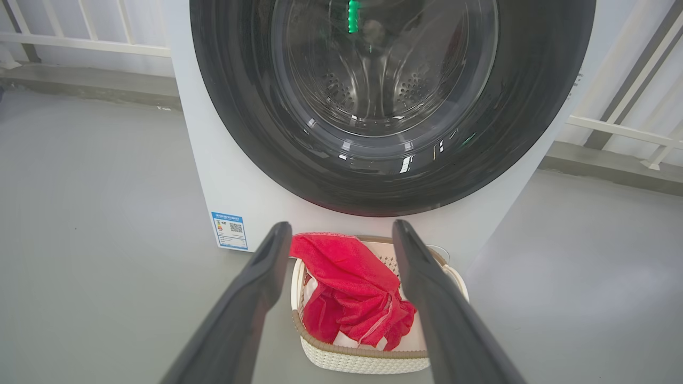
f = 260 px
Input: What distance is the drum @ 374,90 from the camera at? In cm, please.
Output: 42.5 centimeters
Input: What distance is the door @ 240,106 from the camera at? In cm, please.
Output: 38.0 centimeters
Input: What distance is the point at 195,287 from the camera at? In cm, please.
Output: 55.9 centimeters
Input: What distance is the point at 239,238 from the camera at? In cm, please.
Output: 59.7 centimeters
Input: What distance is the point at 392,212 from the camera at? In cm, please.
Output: 46.0 centimeters
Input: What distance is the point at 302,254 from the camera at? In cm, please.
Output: 47.4 centimeters
